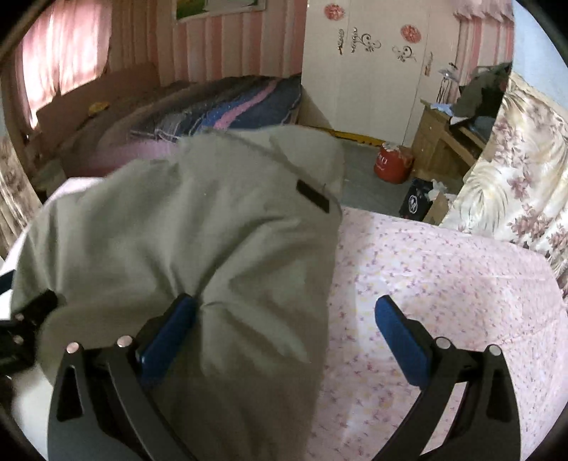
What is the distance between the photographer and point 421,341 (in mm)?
64

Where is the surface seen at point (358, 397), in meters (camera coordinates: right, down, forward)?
(0.048, 0.107, 0.105)

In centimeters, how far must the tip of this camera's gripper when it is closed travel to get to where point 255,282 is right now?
2.4

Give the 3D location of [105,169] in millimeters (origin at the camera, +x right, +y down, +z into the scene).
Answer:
(-1259, -445, 1104)

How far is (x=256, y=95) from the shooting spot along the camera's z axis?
1391 mm

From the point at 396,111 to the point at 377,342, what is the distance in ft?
7.918

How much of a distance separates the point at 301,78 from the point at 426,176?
4.930 ft

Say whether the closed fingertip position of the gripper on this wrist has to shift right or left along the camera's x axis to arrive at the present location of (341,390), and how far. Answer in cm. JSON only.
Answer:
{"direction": "right", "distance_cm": 3.5}

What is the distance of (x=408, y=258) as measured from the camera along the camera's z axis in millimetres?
185

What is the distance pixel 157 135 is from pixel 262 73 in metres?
2.055

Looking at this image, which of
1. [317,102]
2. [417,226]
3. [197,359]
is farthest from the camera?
[317,102]

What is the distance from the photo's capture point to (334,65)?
1.620 metres

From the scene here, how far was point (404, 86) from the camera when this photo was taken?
1594mm

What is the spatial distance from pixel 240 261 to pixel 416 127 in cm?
255.1

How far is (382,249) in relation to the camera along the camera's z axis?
0.192 metres

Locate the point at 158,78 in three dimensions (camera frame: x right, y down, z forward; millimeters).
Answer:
(-1889, -2297, 2232)

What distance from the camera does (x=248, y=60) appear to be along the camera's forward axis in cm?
212.2

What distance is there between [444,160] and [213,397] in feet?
5.654

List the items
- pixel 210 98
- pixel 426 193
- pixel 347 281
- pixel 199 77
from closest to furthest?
1. pixel 347 281
2. pixel 426 193
3. pixel 210 98
4. pixel 199 77

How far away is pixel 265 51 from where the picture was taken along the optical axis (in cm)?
201.0

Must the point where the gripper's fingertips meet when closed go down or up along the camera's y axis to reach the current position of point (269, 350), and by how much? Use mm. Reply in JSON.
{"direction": "down", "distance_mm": 21}

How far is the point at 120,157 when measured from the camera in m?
1.032

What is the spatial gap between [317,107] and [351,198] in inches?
46.91

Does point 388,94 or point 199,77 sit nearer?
point 388,94

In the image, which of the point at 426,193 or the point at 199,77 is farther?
the point at 199,77

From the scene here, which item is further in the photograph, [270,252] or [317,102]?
[317,102]

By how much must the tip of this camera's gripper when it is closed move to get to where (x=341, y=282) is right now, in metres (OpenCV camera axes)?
(0.044, 0.004, 0.038)
